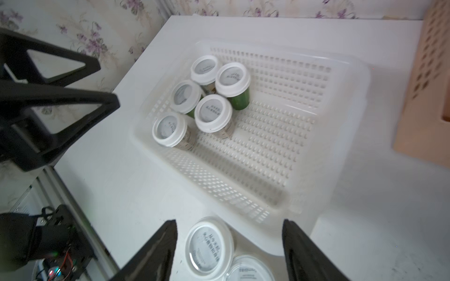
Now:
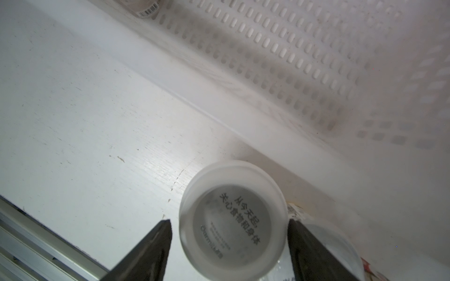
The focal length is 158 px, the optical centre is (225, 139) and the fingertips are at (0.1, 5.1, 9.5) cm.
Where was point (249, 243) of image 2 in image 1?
[214, 261]
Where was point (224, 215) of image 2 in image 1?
[204, 244]
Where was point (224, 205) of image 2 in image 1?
[204, 238]
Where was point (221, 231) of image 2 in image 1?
[202, 252]
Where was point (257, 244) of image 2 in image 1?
[218, 261]
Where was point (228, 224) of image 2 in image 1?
[205, 249]
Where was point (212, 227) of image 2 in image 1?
[198, 251]
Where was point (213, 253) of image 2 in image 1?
[197, 265]
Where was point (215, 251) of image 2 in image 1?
[197, 264]
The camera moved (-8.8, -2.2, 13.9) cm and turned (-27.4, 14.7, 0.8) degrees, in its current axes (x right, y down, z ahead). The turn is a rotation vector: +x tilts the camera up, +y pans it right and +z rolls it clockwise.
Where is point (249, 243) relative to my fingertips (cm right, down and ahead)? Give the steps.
In image 1: (214, 261)
Lens distortion: small
Corrected for the turn = (214, 261) rotated by (27.4, -14.7, -0.8) degrees = (179, 170)
Shift in y = 170 - 243 = -73 px
Pixels from centre = 170 - 139 = 31 px
Depth = (focal length * move down - pixels from centre * move ahead) / shift = (158 * (-2.2) - 31 * 13.9) / (-73) = (-347.6 - 430.9) / (-73) = -778.5 / (-73) = 10.7 cm
Right of the camera ≈ 1.6 cm
Down from the camera ≈ 6.6 cm
Offset = (right, down, depth) - fingertips = (1.6, 6.6, 10.7) - (0.1, 5.1, 9.5) = (1.5, 1.5, 1.2) cm
Would closing now pinch that exact spot? no
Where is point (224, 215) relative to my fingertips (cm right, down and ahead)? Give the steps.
In image 1: (204, 244)
Lens distortion: small
Corrected for the turn = (204, 244) rotated by (27.4, -14.7, -0.8) degrees = (168, 160)
Shift in x = 168 - 224 = -56 px
Pixels from centre = 168 - 225 = -57 px
Depth = (focal length * move right - pixels from centre * move ahead) / shift = (158 * (-8.8) - (-57) * 13.9) / (-56) = (-1390.4 - (-792.3)) / (-56) = -598.1 / (-56) = 10.7 cm
Right of the camera ≈ -0.1 cm
Down from the camera ≈ 4.8 cm
Offset = (right, down, depth) - fingertips = (-0.1, 4.8, 10.7) - (0.1, 5.1, 9.5) = (-0.2, -0.3, 1.2) cm
Would closing now pinch that exact spot? maybe
